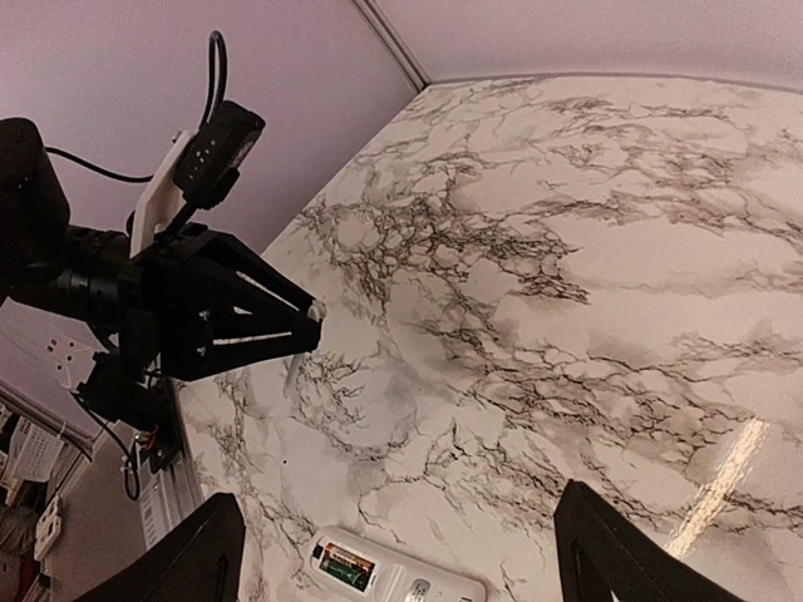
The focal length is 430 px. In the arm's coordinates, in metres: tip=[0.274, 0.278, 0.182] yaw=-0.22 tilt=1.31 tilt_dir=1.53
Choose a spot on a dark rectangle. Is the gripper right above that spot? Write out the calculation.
Dark rectangle: at (345, 566)
Spot straight below the gripper: (564, 573)
Offset right in the image ≈ -0.142 m
Offset up in the image ≈ 0.022 m
Image right, in the arm's axes = (cos(yaw), sin(yaw)) = (cos(-0.22), sin(-0.22)) = (0.976, -0.218)
Image up, in the arm's axes = (-sin(yaw), cos(yaw)) = (0.218, 0.976)
Move = offset right × image right + offset up × image up = -0.142 × (0.976, -0.218) + 0.022 × (0.218, 0.976) = (-0.134, 0.052) m
Target = tip + move = (0.274, 0.278) + (-0.134, 0.052) = (0.140, 0.330) m
Length of the move = √((-0.134)² + 0.052²) = 0.144 m
Lined up (within 0.02 m)? 0.144 ≥ 0.02, so no
